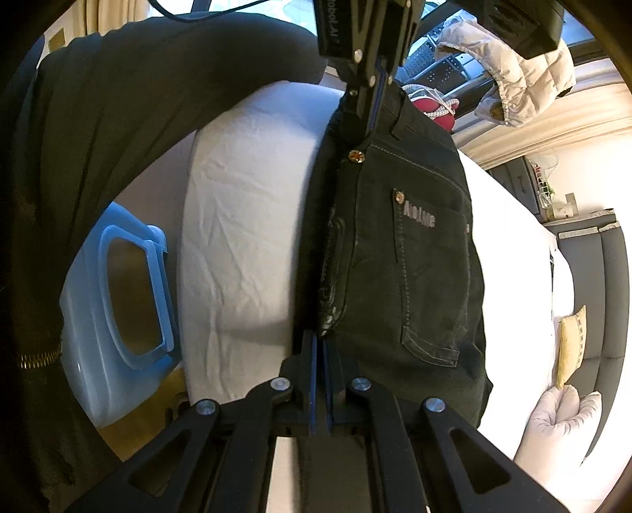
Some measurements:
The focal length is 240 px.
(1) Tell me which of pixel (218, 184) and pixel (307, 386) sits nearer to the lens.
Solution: Pixel (307, 386), by the look of it.
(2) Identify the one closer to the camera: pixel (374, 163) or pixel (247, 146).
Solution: Pixel (247, 146), it seems.
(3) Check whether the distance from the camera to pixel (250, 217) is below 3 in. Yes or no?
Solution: no
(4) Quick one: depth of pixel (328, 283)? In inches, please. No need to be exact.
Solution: That's 6 in.
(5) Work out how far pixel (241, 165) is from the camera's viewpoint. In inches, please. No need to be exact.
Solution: It's roughly 6 in from the lens.
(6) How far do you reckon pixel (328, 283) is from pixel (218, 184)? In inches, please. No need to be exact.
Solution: Estimated: 4 in.
